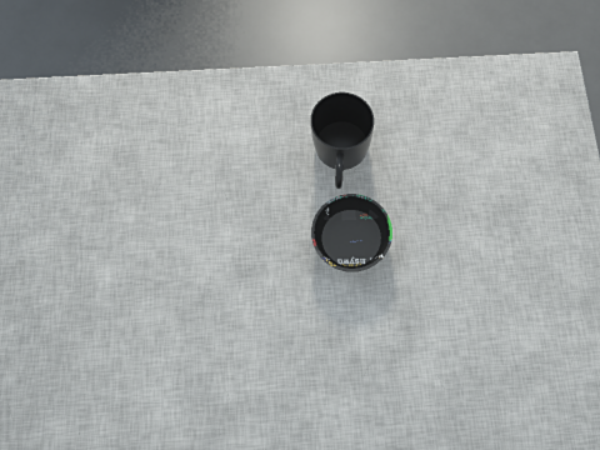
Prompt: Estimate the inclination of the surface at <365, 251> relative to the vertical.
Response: 89 degrees.

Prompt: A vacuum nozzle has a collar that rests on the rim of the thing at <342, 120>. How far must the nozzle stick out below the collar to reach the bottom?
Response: 75 mm.

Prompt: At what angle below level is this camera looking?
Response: 71 degrees.

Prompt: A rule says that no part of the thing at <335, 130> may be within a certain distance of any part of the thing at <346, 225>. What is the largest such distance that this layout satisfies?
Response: 9 mm.

